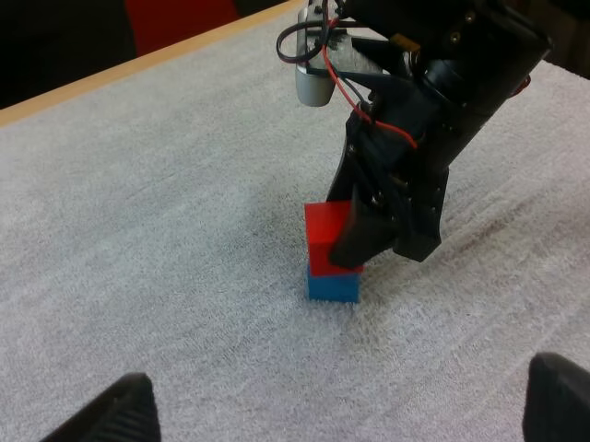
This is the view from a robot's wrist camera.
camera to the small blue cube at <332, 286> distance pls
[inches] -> 15.1
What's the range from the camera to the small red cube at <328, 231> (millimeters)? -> 351
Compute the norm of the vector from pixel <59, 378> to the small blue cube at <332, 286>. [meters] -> 0.192
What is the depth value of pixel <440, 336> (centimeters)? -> 38.5
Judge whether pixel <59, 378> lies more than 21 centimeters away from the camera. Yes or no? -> yes
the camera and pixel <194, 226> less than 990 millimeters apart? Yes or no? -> yes
